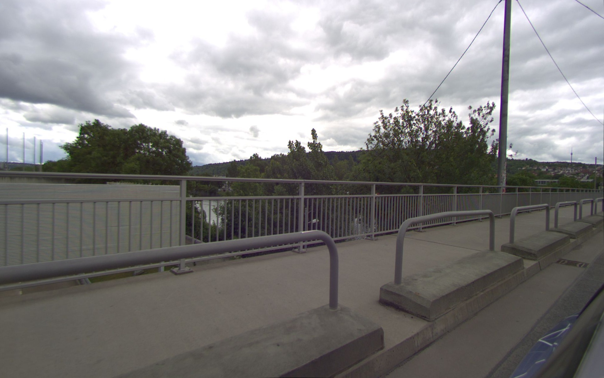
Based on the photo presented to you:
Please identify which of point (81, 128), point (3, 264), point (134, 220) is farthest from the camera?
point (81, 128)

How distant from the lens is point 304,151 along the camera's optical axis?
25.3 metres

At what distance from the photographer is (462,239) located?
24.6 feet

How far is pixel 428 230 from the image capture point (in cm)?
862

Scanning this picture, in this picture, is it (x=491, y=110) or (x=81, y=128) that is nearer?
(x=491, y=110)

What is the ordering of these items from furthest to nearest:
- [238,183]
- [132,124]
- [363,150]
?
1. [132,124]
2. [238,183]
3. [363,150]

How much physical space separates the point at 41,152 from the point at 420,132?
7061 cm

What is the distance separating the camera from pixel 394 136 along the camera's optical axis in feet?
52.1

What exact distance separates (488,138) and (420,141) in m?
4.86

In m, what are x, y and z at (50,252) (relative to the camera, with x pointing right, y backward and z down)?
(-12.34, -15.59, 3.21)

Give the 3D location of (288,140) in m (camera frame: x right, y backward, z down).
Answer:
(-0.65, -22.69, -3.16)

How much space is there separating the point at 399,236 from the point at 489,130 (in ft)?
43.2

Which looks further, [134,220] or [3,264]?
[134,220]

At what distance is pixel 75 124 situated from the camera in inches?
2320

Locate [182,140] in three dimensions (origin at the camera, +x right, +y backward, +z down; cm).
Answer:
(-1616, -4387, -608)

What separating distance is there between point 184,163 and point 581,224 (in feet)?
145

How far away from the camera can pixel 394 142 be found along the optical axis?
55.4 ft

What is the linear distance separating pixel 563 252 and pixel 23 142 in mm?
63542

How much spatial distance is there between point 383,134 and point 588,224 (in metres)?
9.10

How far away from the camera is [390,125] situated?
17.2m

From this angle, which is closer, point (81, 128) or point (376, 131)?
point (376, 131)

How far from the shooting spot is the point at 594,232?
32.2 ft

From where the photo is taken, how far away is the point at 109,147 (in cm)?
4187
